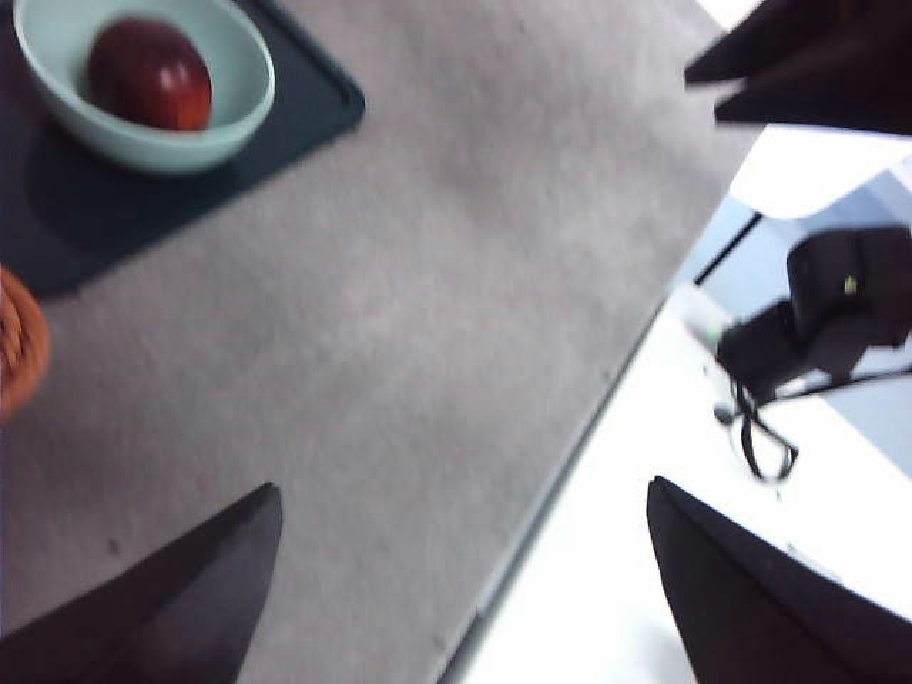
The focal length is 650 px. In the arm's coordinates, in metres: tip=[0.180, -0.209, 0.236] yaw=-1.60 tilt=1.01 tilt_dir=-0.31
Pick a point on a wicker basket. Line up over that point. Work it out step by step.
Wicker basket: pixel (23, 328)
Going straight down, the gripper lands at: (272, 660)
Gap right in the picture ≈ -0.121 m
Gap up in the picture ≈ 0.097 m
Picture right, in the arm's axes = (cos(yaw), sin(yaw)) = (cos(-1.60), sin(-1.60)) = (-0.029, -1.000)
Picture up, in the arm's axes = (-sin(yaw), cos(yaw)) = (1.000, -0.029)
Move = gap right * picture right + gap up * picture up = -0.121 * (-0.029, -1.000) + 0.097 * (1.000, -0.029) = (0.101, 0.118) m
Goal = tip + move = (0.180, -0.209) + (0.101, 0.118) = (0.281, -0.091) m
Distance to move = sqrt(0.101^2 + 0.118^2) = 0.155 m
Lined up already (within 0.02 m)? 0.155 >= 0.02, so no
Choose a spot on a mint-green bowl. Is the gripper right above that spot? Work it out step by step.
Mint-green bowl: pixel (54, 29)
Going straight down, the gripper lands at: (272, 660)
Gap right in the picture ≈ -0.170 m
Gap up in the picture ≈ 0.282 m
Picture right, in the arm's axes = (cos(yaw), sin(yaw)) = (cos(-1.60), sin(-1.60)) = (-0.029, -1.000)
Picture up, in the arm's axes = (-sin(yaw), cos(yaw)) = (1.000, -0.029)
Move = gap right * picture right + gap up * picture up = -0.170 * (-0.029, -1.000) + 0.282 * (1.000, -0.029) = (0.287, 0.162) m
Goal = tip + move = (0.180, -0.209) + (0.287, 0.162) = (0.467, -0.047) m
Distance to move = sqrt(0.287^2 + 0.162^2) = 0.330 m
Lined up (within 0.02 m)? 0.330 >= 0.02, so no
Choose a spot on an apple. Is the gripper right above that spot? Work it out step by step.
Apple: pixel (150, 79)
Going straight down, the gripper lands at: (272, 660)
Gap right in the picture ≈ -0.115 m
Gap up in the picture ≈ 0.250 m
Picture right, in the arm's axes = (cos(yaw), sin(yaw)) = (cos(-1.60), sin(-1.60)) = (-0.029, -1.000)
Picture up, in the arm's axes = (-sin(yaw), cos(yaw)) = (1.000, -0.029)
Move = gap right * picture right + gap up * picture up = -0.115 * (-0.029, -1.000) + 0.250 * (1.000, -0.029) = (0.253, 0.108) m
Goal = tip + move = (0.180, -0.209) + (0.253, 0.108) = (0.433, -0.101) m
Distance to move = sqrt(0.253^2 + 0.108^2) = 0.275 m
Lined up (within 0.02 m)? 0.275 >= 0.02, so no
